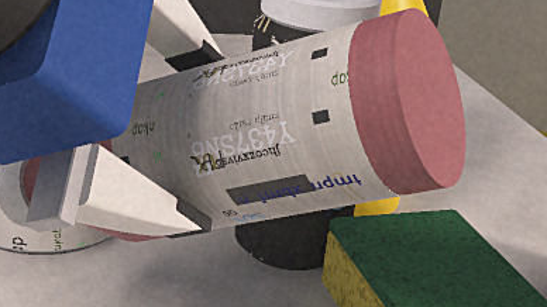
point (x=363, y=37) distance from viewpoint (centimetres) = 25.2
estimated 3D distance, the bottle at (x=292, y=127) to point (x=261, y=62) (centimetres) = 2.7
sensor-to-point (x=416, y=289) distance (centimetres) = 37.0
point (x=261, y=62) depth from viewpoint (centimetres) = 27.0
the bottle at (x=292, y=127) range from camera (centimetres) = 25.5
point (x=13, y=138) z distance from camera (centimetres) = 24.0
